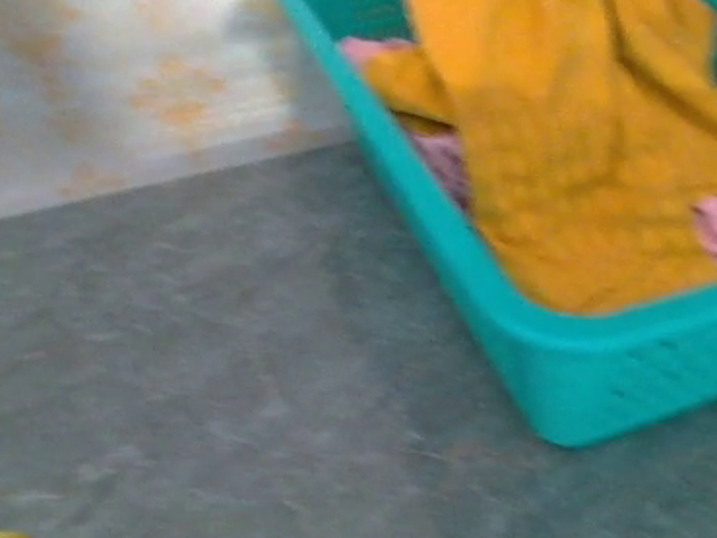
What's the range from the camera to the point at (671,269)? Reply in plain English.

The camera is separated from the point at (671,269) by 35.2 cm.

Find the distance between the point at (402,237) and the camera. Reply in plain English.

The point at (402,237) is at a depth of 42.2 cm.

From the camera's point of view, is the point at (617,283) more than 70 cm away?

no

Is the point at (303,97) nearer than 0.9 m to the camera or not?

yes

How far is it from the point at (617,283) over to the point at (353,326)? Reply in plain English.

The distance of the point at (617,283) from the point at (353,326) is about 12.7 cm.

